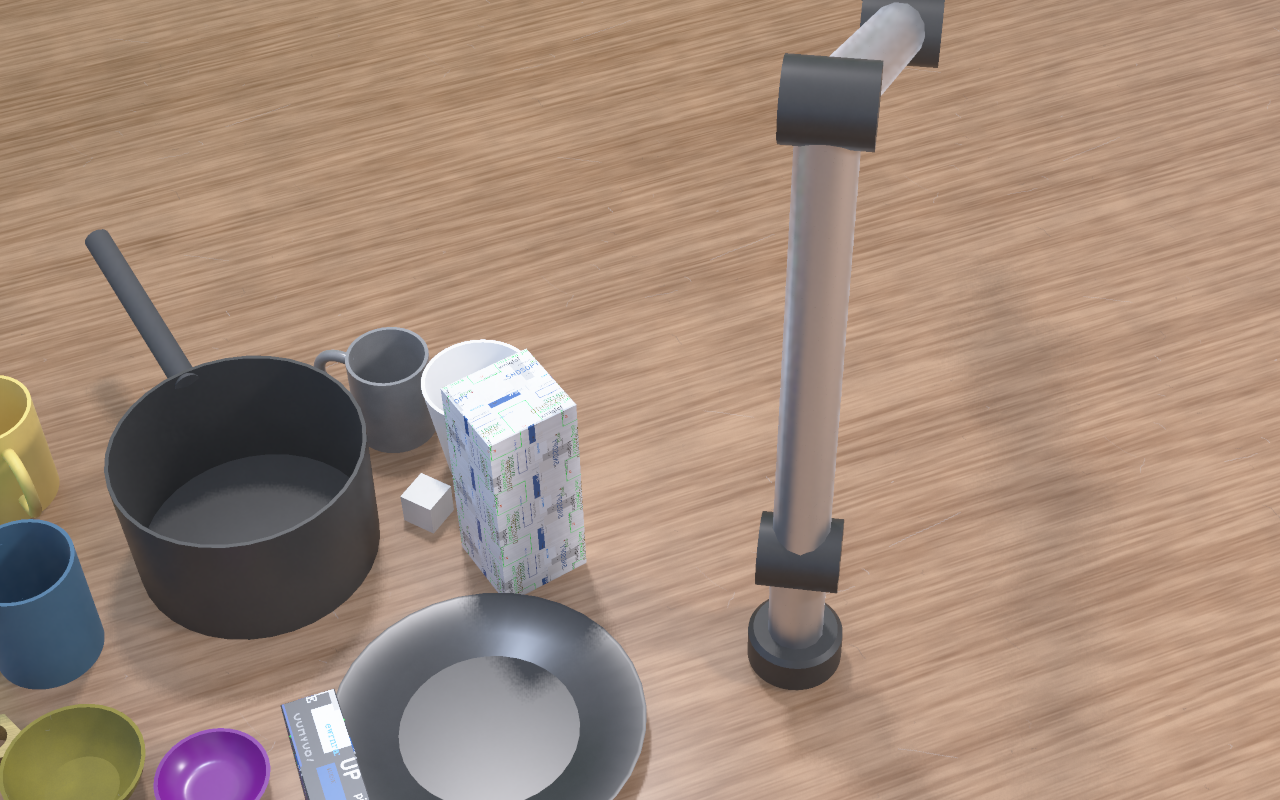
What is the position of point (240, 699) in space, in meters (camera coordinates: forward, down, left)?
(1.485, 0.226, 0.302)

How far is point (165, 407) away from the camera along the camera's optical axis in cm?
157.2

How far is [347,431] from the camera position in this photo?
5.202ft

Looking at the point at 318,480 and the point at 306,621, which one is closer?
the point at 306,621

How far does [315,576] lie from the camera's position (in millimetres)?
1500

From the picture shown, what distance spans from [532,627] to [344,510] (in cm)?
16.9

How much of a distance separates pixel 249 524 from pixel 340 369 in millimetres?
189

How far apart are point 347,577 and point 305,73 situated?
0.69 metres

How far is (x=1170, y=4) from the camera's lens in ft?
6.82

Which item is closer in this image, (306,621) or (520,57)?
(306,621)

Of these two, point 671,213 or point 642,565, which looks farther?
point 671,213

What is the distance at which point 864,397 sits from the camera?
1.69 metres

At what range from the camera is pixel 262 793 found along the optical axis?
1.40 meters

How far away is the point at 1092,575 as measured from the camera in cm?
155.0

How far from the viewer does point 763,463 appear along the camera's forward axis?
164.0 cm

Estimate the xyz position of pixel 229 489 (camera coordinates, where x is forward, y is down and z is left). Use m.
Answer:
(1.627, 0.074, 0.339)

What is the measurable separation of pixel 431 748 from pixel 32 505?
0.39m
